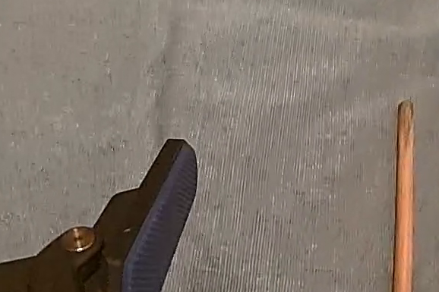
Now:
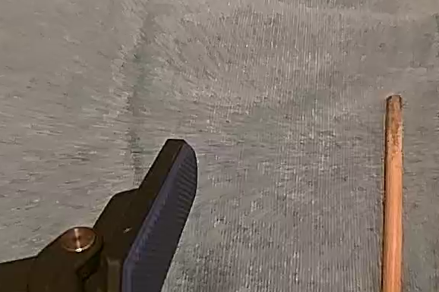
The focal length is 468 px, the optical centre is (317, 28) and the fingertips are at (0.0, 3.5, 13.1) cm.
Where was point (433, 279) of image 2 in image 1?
out of view
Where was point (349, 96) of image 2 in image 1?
[364, 101]
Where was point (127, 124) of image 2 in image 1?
[155, 120]
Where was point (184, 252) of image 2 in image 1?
[209, 241]
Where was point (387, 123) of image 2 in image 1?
[399, 126]
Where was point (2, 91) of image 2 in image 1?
[31, 86]
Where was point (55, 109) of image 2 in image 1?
[83, 105]
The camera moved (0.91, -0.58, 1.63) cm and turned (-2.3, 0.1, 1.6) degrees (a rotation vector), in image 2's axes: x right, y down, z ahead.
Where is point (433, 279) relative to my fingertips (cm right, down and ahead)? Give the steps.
In image 1: out of view, so can't triangulate
Depth ≈ 17.3 cm
Right of the camera ≈ 4.9 cm
Down from the camera ≈ 10.6 cm
Offset = (right, down, depth) − fingertips = (4.9, 10.6, 17.3) − (0.0, 3.5, 13.1) = (4.9, 7.1, 4.2) cm
If I closed now, would that point be between the fingertips? no
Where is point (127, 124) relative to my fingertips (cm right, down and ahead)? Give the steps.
In image 1: (155, 120)
Lens distortion: too large to triangulate
Depth ≈ 19.8 cm
Right of the camera ≈ -8.7 cm
Down from the camera ≈ 4.4 cm
Offset = (right, down, depth) − fingertips = (-8.7, 4.4, 19.8) − (0.0, 3.5, 13.1) = (-8.7, 0.9, 6.7) cm
If I closed now, would that point be between the fingertips? no
